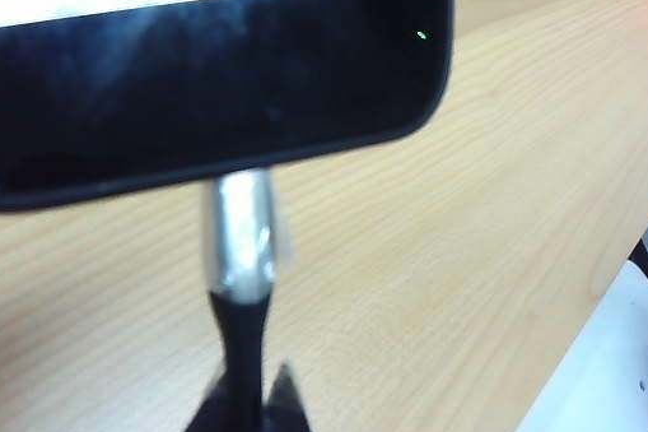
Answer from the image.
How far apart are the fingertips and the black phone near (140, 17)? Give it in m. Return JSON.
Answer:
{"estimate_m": 0.062}
